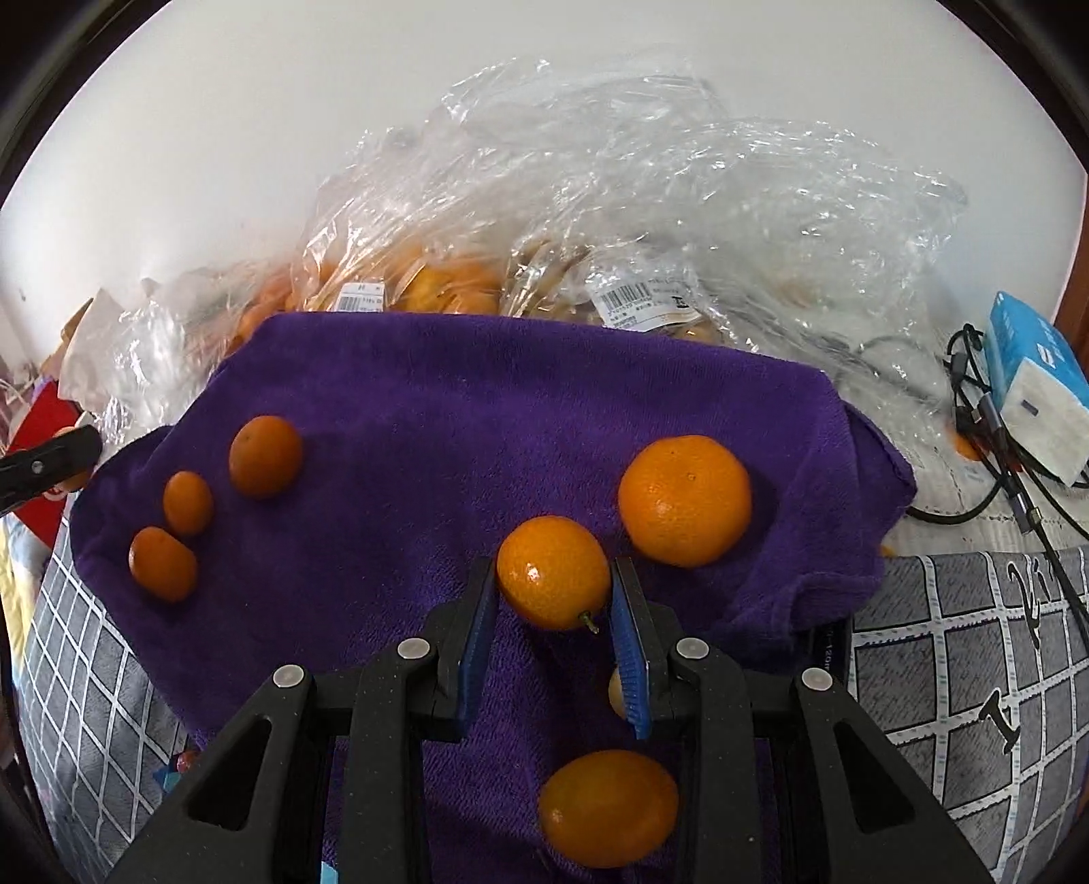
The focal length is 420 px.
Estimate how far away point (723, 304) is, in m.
0.175
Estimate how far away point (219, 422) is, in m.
0.190
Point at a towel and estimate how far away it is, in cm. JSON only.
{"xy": [444, 431], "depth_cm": 18.4}
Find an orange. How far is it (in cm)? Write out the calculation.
Position in the image: (686, 495)
Endpoints: (678, 437), (691, 567)
Size in the image = √((691 − 678)² + (567 − 437)²) = 131 px
Physical size ≈ 3.9 cm
Distance = focal length × physical size / size in the image = 420 × 3.9 / 131 = 12.5 cm
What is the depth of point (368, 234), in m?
0.244
